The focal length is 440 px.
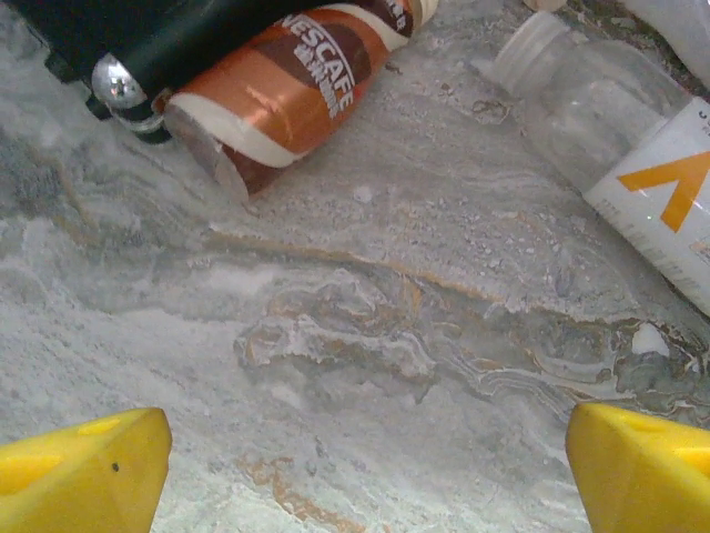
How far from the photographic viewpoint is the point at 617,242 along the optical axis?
251mm

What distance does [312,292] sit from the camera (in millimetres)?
233

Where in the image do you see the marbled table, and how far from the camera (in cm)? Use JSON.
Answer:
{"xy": [366, 311], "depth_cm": 23.3}

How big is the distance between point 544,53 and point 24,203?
0.932 ft

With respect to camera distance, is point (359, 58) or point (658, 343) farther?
point (658, 343)

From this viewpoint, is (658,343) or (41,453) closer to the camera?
(41,453)

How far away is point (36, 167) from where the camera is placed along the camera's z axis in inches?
9.28

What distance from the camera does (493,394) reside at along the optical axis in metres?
0.23

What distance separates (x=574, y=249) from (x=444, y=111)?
0.11 metres

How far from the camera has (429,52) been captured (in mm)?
265

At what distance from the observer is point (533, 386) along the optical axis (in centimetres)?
23.2

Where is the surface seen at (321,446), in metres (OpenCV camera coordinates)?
(-0.020, 0.091, 0.219)

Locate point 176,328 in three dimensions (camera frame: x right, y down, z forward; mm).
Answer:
(-95, 32, 225)

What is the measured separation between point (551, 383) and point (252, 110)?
0.664 ft

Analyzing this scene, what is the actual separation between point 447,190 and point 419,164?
22mm

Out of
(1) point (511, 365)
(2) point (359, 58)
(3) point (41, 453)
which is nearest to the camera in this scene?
(3) point (41, 453)

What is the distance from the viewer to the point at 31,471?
71 mm

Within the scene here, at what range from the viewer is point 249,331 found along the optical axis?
8.94 inches
